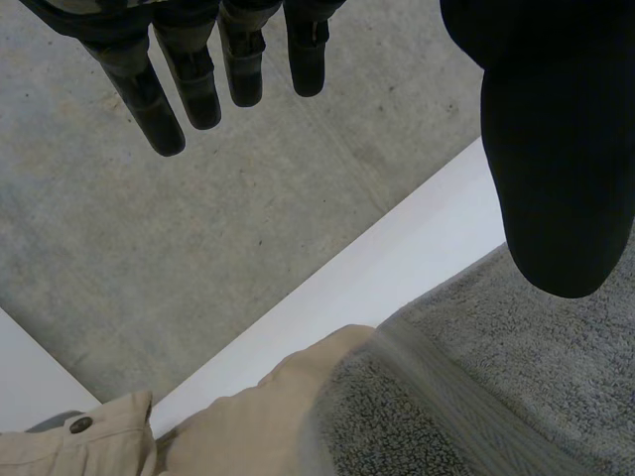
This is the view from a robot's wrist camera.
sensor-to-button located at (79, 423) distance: 35.3 cm.
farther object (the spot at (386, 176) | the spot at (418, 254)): The spot at (386, 176).
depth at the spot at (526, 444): 18.1 cm.
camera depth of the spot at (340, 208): 68.0 cm.
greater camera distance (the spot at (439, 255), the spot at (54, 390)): The spot at (54, 390).
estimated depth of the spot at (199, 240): 63.4 cm.
